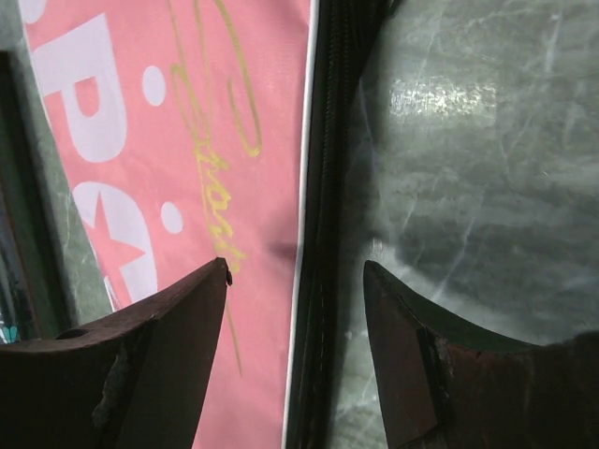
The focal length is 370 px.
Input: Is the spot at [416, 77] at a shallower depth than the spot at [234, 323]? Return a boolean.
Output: True
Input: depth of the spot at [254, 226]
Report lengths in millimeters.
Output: About 160 mm
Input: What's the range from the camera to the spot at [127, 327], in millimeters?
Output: About 78 mm
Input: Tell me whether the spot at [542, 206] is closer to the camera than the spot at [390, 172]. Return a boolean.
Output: True
